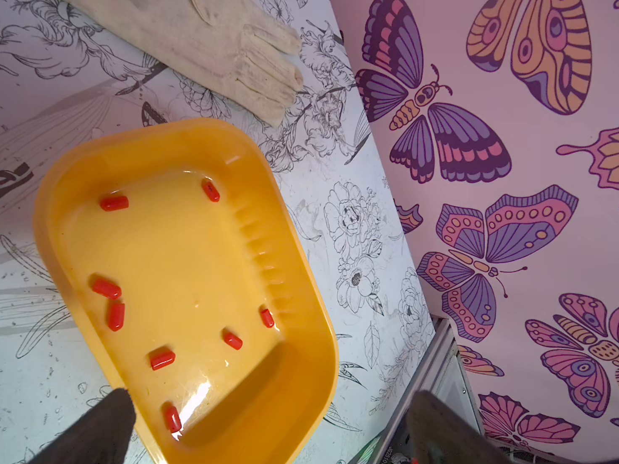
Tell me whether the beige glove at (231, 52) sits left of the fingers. yes
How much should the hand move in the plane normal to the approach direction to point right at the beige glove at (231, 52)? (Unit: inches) left 1.7 inches / up 5.0 inches
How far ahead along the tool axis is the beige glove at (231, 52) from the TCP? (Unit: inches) about 11.6 inches
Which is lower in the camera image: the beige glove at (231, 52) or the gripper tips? the gripper tips
